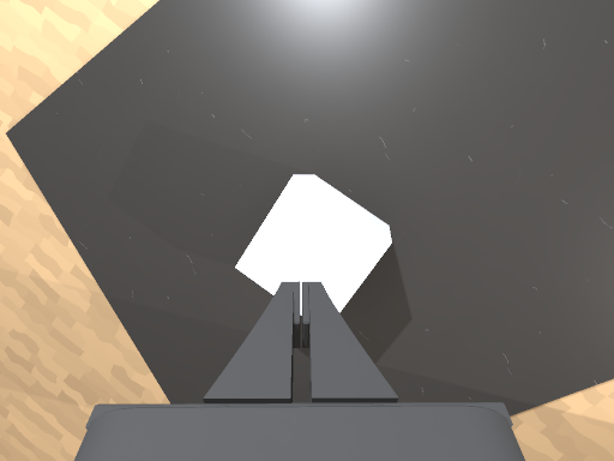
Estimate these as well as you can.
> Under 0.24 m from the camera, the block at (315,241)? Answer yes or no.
yes
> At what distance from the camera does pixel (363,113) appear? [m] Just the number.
0.231
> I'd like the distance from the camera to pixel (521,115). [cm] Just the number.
21.4
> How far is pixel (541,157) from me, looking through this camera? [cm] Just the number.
21.5
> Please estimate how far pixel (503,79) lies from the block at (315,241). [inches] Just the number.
5.8
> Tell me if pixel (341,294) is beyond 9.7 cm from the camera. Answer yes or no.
yes
